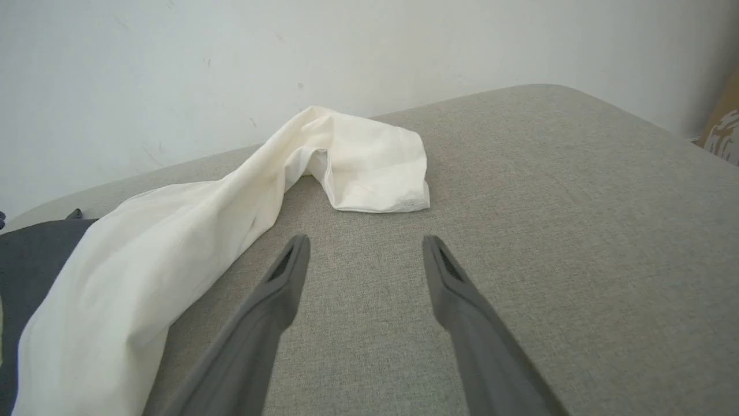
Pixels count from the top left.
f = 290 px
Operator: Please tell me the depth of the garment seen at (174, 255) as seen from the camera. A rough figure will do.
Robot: 0.18 m
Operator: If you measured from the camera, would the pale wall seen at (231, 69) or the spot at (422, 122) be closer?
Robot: The spot at (422, 122)
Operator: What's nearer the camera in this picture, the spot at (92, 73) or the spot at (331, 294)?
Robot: The spot at (331, 294)
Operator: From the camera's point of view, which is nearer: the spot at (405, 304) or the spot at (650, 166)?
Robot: The spot at (405, 304)
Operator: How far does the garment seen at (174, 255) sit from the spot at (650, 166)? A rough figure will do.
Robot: 0.38 m
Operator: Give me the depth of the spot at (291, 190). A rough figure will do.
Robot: 0.30 m
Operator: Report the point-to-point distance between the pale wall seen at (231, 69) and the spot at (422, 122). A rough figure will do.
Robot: 0.39 m
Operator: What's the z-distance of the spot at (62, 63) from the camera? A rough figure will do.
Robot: 0.51 m
